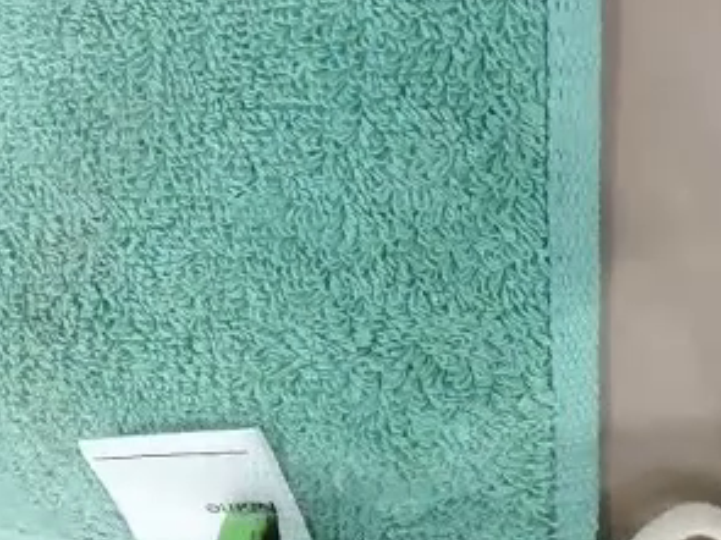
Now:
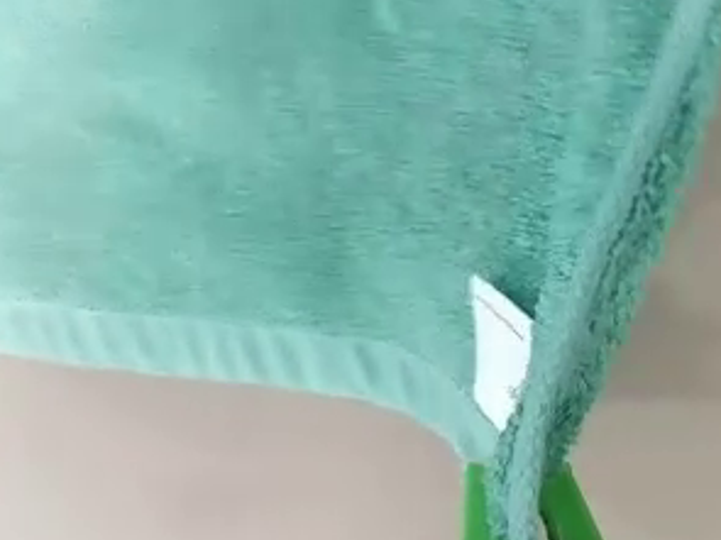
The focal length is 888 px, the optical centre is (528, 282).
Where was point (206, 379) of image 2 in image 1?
out of view
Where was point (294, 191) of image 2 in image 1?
out of view
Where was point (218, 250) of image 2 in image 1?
out of view
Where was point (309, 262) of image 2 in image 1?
out of view
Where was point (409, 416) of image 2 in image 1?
out of view
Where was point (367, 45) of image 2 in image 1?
out of view
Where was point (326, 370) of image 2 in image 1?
out of view
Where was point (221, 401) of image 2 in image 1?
out of view
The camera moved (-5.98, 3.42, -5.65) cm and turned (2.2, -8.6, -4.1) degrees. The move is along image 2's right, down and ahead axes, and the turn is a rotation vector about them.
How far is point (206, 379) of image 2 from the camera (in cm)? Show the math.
In image 1: out of view, so can't triangulate
Depth: about 24.0 cm
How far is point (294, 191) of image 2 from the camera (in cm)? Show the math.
In image 1: out of view, so can't triangulate
Depth: about 21.5 cm
